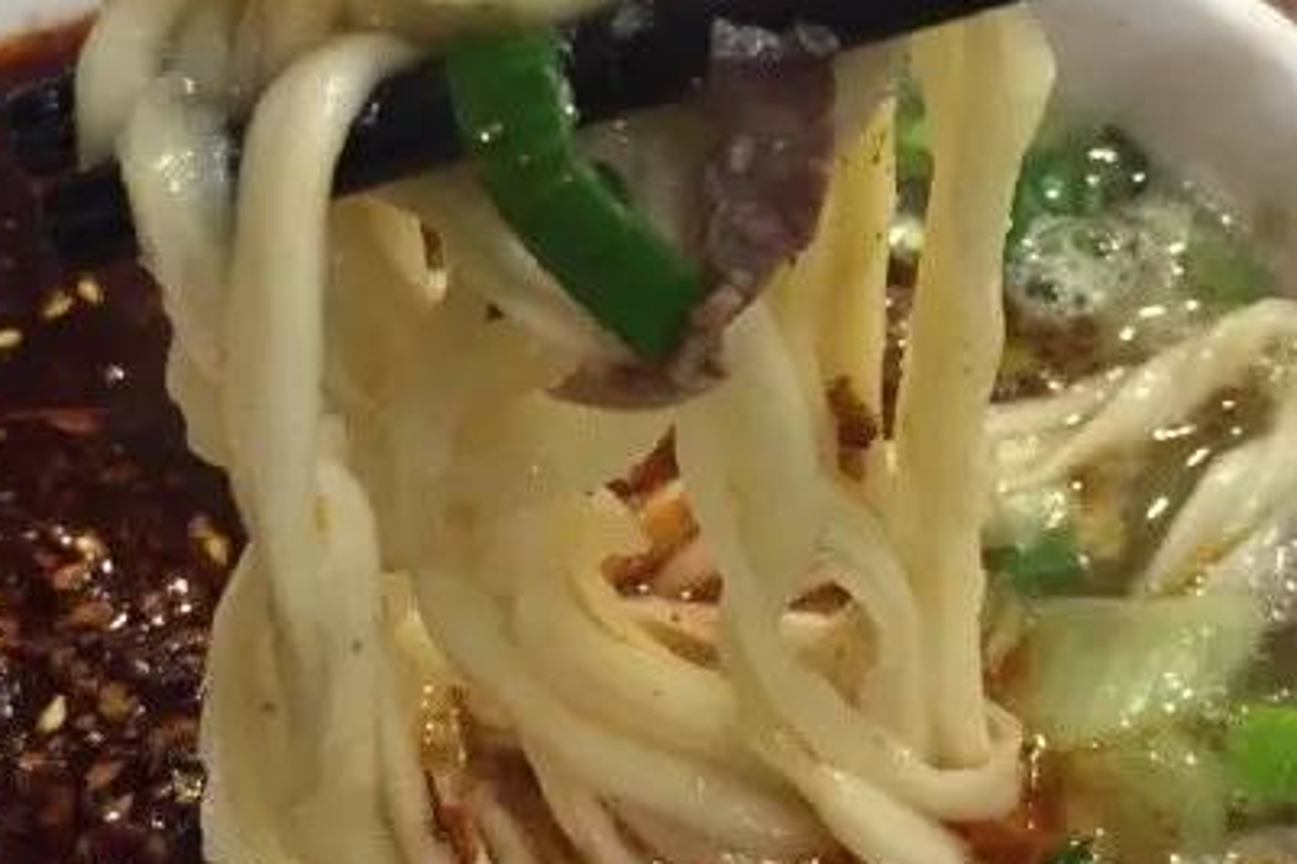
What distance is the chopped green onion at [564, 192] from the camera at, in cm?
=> Roughly 34.5 centimetres.
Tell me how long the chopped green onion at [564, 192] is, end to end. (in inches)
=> 1.3 inches, roughly.
